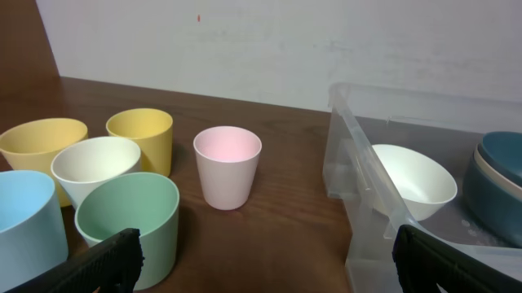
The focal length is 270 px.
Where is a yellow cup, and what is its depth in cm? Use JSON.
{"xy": [33, 142], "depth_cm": 30.2}
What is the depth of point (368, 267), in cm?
22.0
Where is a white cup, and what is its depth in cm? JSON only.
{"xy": [102, 158], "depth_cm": 29.1}
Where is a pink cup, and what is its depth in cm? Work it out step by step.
Pixel: (227, 145)
Edges: (224, 126), (239, 206)
Apparent size = sqrt((239 - 224)^2 + (206 - 126)^2) = 81 px
Actual size: about 10.1 cm
Distance = focal length * actual size / apparent size = 270 * 10.1 / 81 = 33.7 cm
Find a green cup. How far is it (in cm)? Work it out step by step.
Pixel: (133, 202)
Edges: (101, 185), (175, 255)
Apparent size = sqrt((175 - 101)^2 + (255 - 185)^2) = 102 px
Actual size: about 9.1 cm
Distance = focal length * actual size / apparent size = 270 * 9.1 / 102 = 24.1 cm
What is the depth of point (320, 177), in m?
0.407
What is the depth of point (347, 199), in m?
0.339
